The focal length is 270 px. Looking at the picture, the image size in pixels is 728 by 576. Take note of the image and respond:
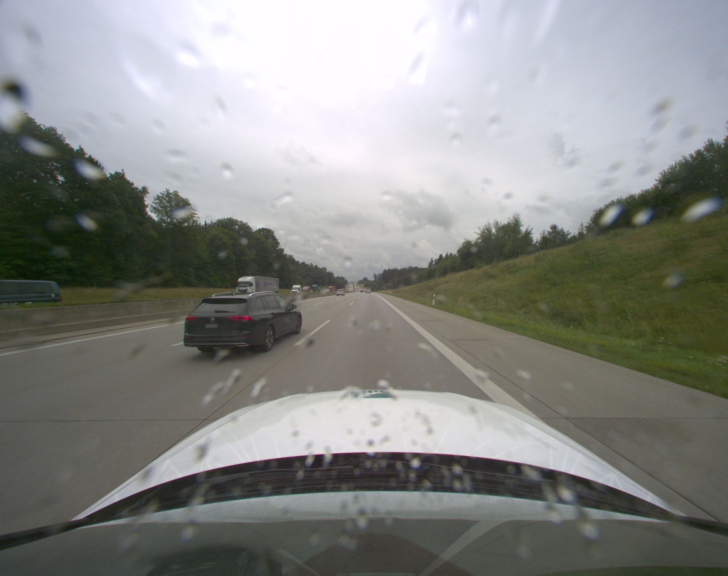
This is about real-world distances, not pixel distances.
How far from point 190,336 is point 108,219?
57445 mm

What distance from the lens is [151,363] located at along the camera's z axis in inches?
149

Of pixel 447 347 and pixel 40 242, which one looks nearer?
pixel 447 347

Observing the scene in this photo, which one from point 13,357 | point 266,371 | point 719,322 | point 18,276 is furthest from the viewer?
point 18,276

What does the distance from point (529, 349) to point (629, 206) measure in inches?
1706

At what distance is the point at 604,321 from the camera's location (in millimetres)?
10316

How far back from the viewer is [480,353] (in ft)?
20.8

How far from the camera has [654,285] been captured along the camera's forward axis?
1145cm

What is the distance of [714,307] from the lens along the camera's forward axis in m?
8.28

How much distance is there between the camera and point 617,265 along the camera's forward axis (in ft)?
46.7

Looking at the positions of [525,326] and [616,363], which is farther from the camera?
[525,326]

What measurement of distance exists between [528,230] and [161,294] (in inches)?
2649

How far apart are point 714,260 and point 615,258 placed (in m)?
5.21

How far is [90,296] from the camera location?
15.6m

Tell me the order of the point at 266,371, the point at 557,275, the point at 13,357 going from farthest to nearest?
the point at 557,275, the point at 13,357, the point at 266,371

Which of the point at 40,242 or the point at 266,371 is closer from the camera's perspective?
the point at 266,371

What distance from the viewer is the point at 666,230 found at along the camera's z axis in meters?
18.2

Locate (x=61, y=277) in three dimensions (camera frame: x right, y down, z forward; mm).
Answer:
(-45058, -1305, 39879)

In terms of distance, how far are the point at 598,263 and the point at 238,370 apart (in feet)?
69.7

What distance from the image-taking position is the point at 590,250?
20227mm

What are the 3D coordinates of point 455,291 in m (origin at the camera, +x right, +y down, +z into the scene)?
(10.76, 0.62, 33.98)

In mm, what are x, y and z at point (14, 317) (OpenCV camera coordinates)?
(-11241, 977, 8630)

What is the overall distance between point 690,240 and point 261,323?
851 inches
